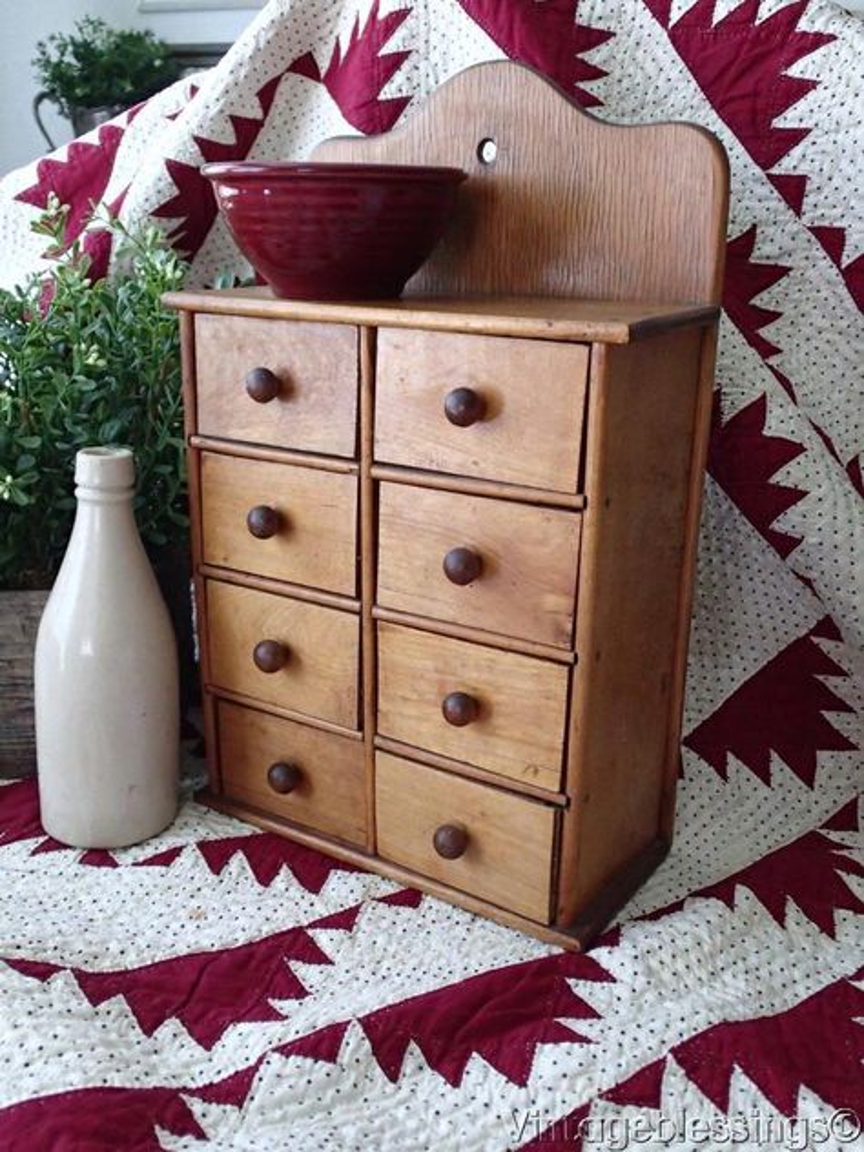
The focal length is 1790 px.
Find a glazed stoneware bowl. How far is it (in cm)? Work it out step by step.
Location: (334, 223)
Opposite edges: (225, 217), (443, 226)
Size in the image = √((443 - 225)² + (226 - 217)²) = 218 px
Physical size ≈ 11.1 cm
Depth = focal length × physical size / size in the image = 1790 × 11.1 / 218 = 91.1 cm
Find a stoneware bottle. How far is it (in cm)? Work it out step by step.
Location: (104, 675)
Opposite edges: (104, 449), (108, 846)
Size in the image = √((108 - 104)² + (846 - 449)²) = 397 px
Physical size ≈ 21.6 cm
Depth = focal length × physical size / size in the image = 1790 × 21.6 / 397 = 97.4 cm
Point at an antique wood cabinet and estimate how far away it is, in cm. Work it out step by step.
Location: (469, 524)
Opposite edges: (411, 881), (534, 79)
Size in the image = √((534 - 411)² + (881 - 79)²) = 811 px
Physical size ≈ 42.2 cm
Depth = focal length × physical size / size in the image = 1790 × 42.2 / 811 = 93.1 cm
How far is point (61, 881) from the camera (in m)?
0.97
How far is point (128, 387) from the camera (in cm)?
105.3
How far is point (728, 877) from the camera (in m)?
0.98
